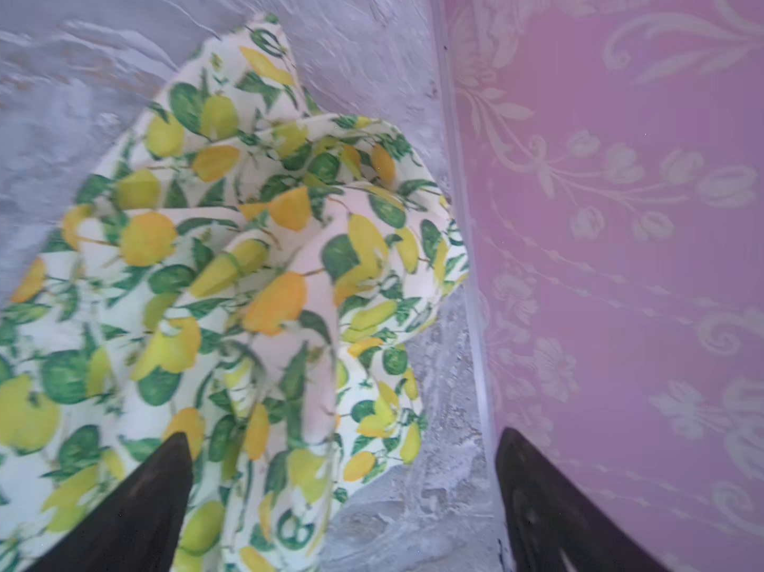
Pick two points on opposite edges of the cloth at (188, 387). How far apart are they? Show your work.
True size ≈ 20.7 cm
Endpoints: (26, 273), (346, 500)
Size in the image = √((346 - 26)² + (500 - 273)²) = 392 px
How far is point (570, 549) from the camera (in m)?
0.063
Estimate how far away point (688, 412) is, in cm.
22.7
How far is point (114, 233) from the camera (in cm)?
15.2
